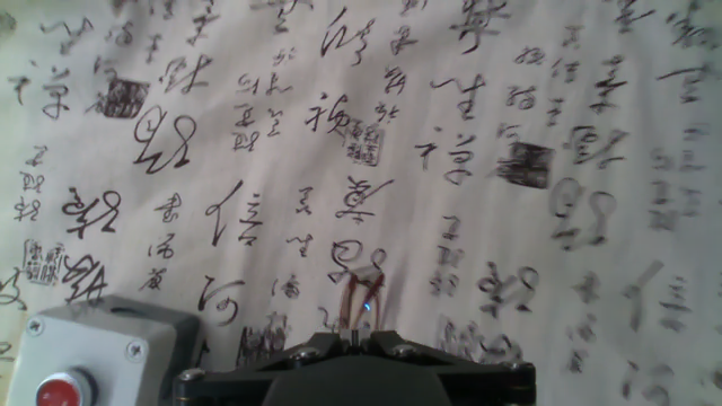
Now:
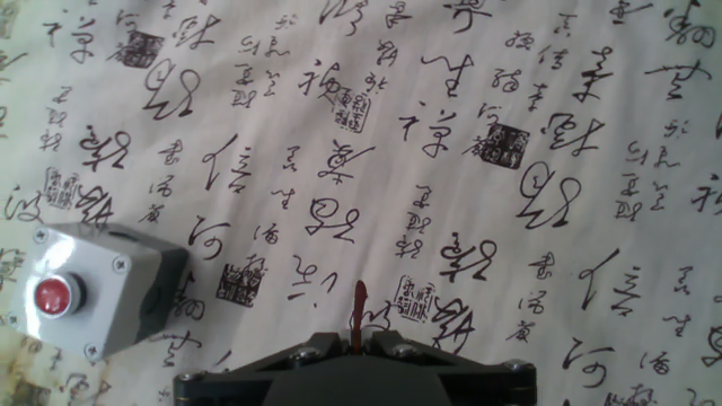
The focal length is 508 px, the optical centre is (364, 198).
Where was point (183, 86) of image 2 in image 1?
[177, 134]
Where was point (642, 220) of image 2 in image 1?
[678, 228]
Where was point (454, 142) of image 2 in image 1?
[476, 166]
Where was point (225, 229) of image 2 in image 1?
[238, 288]
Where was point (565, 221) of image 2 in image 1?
[602, 238]
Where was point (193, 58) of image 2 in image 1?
[186, 102]
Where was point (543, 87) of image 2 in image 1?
[559, 101]
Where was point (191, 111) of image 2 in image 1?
[187, 160]
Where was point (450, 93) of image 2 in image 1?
[466, 115]
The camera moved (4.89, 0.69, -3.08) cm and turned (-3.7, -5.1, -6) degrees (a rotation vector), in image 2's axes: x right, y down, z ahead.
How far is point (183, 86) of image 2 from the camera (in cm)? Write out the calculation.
In image 1: (177, 134)
Lens distortion: small
Without the rotation = (177, 134) rotated by (3.7, 5.1, 6) degrees = (234, 86)
Parallax in x = 234 - 183 = 51 px
Pixels from centre = 234 - 364 = -130 px
Depth = (focal length * move right - pixels from centre * move ahead) / parallax = (508 * 4.89 - (-130) * (-3.08)) / 51 = (2484.12 - 400.4) / 51 = 2083.72 / 51 = 40.9 cm
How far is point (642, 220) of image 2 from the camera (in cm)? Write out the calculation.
In image 1: (678, 228)
Lens distortion: small
Without the rotation = (678, 228) rotated by (3.7, 5.1, 6) degrees = (739, 233)
Parallax in x = 739 - 642 = 97 px
Pixels from centre = 739 - 364 = 375 px
Depth = (focal length * move right - pixels from centre * move ahead) / parallax = (508 * 4.89 - 375 * (-3.08)) / 97 = (2484.12 - (-1155)) / 97 = 3639.12 / 97 = 37.5 cm
